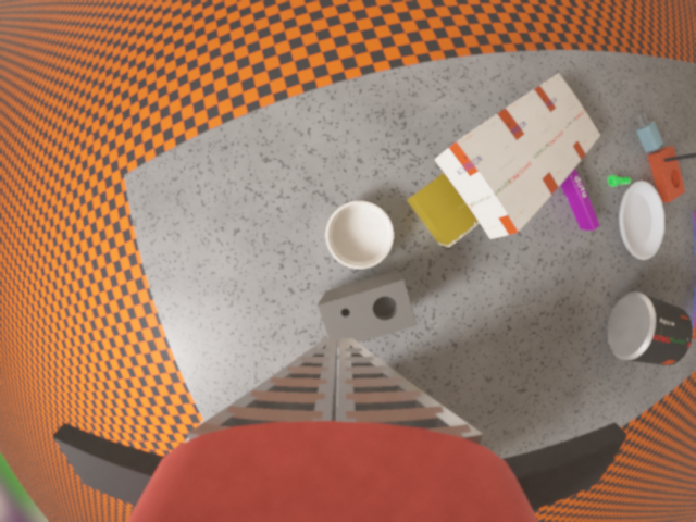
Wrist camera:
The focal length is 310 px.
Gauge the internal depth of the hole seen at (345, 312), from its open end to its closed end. 0.007 m
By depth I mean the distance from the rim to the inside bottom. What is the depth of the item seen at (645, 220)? 0.013 m
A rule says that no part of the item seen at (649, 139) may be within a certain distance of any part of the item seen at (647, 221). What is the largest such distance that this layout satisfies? 0.044 m
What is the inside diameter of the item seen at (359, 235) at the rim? 0.052 m
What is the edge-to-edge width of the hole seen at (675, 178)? 0.024 m
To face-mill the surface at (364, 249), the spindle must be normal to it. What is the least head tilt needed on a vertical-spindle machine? 0°
